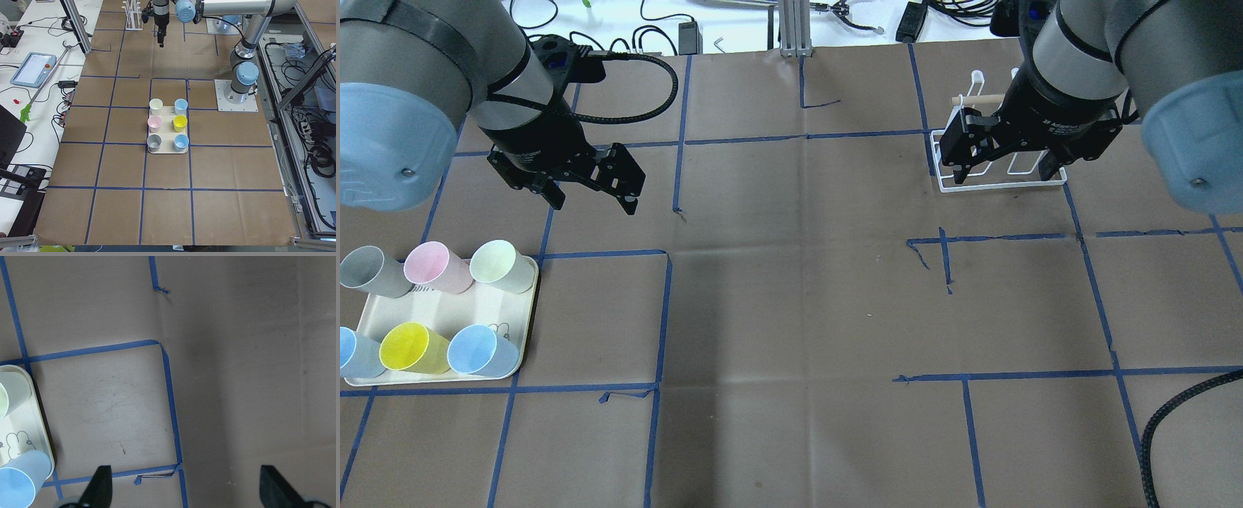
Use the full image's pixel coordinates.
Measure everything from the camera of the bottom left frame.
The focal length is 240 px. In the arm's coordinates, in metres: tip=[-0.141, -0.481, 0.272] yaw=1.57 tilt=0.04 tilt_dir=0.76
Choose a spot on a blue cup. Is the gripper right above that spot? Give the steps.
Blue cup: pixel (19, 487)
Where the gripper would land: (172, 392)
Offset right in the picture ~ -0.274 m
Offset up in the picture ~ -0.156 m
Picture right, in the arm's axes = (cos(yaw), sin(yaw)) = (cos(1.57), sin(1.57)) = (0.001, 1.000)
Picture up, in the arm's axes = (-sin(yaw), cos(yaw)) = (-1.000, 0.001)
Move = offset right * picture right + offset up * picture up = -0.274 * (0.001, 1.000) + (-0.156) * (-1.000, 0.001) = (0.156, -0.274) m
New position = tip + move = (-0.141, -0.481) + (0.156, -0.274) = (0.015, -0.755) m
Distance to move = sqrt(0.156**2 + (-0.274)**2) = 0.315 m
Lined up (within 0.02 m)? 0.315 >= 0.02, so no
